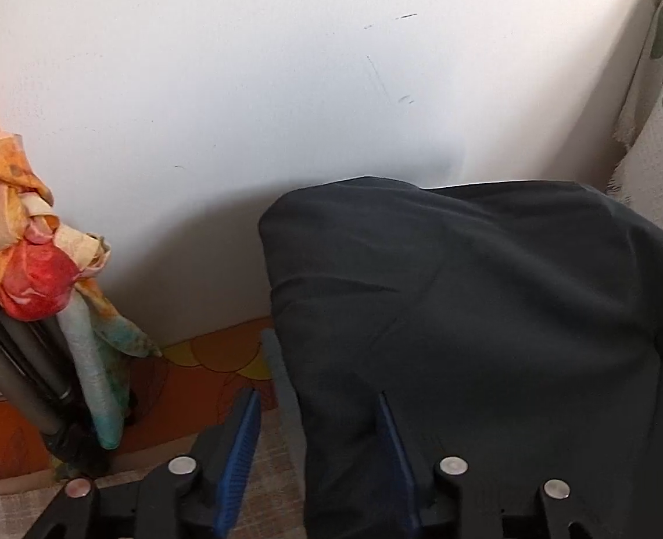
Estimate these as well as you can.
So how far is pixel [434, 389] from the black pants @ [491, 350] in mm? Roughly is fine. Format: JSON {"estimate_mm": 30}
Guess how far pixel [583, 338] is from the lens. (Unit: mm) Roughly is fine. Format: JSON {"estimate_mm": 133}
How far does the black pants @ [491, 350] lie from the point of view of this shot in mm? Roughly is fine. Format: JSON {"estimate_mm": 131}
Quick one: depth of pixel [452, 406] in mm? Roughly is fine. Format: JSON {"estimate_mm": 119}
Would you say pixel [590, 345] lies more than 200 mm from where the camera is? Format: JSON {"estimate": false}
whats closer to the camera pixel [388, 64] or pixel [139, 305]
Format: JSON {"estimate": "pixel [388, 64]"}
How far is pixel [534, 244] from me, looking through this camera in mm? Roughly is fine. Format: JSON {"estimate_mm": 168}
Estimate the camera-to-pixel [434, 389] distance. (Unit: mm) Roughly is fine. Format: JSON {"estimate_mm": 122}
